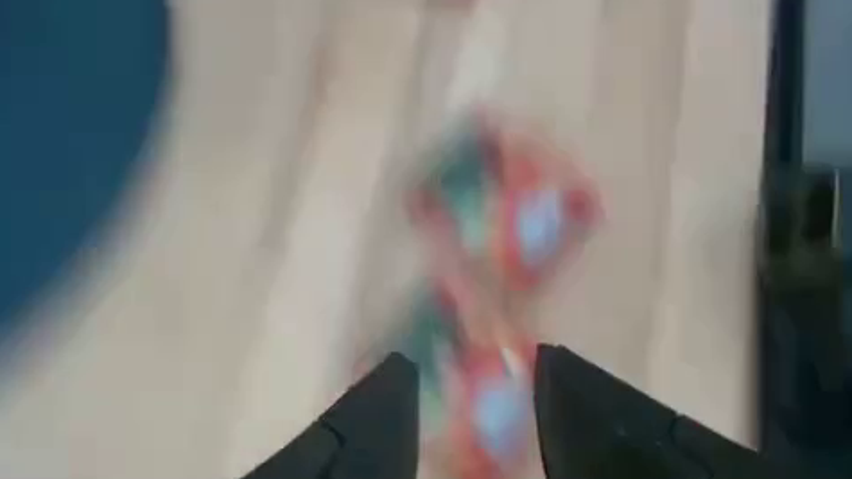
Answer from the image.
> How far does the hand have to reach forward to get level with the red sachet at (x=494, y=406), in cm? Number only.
11.3
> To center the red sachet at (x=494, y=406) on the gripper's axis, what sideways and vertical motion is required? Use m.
right 0.022, then down 0.086
